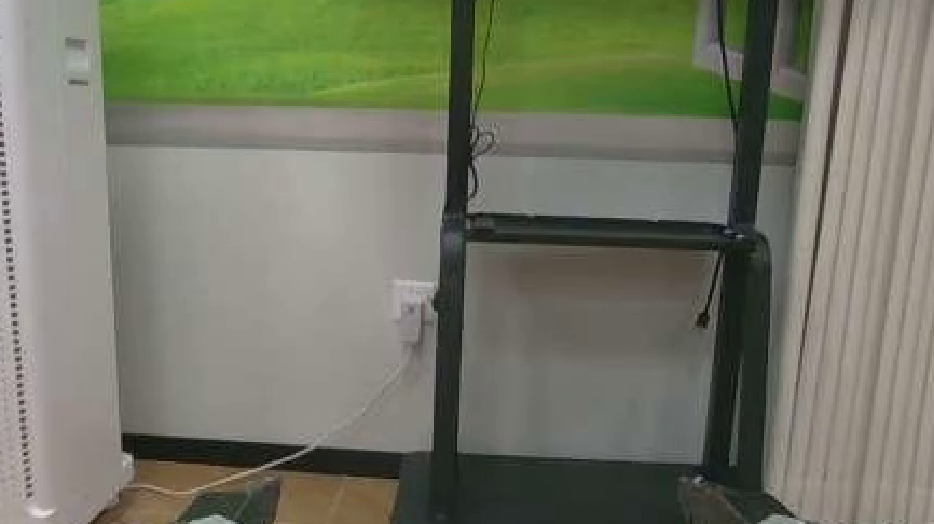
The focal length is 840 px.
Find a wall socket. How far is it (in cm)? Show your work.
Pixel: (415, 311)
Edge pixels: (413, 281), (413, 343)
Apparent span = 343 − 281 = 62 px
Actual span ≈ 12.6 cm
Depth = focal length × actual span ÷ apparent span = 840 × 12.6 ÷ 62 = 170.7 cm
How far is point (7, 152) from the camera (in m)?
1.194
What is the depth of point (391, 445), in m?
1.795
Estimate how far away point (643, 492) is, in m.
1.579
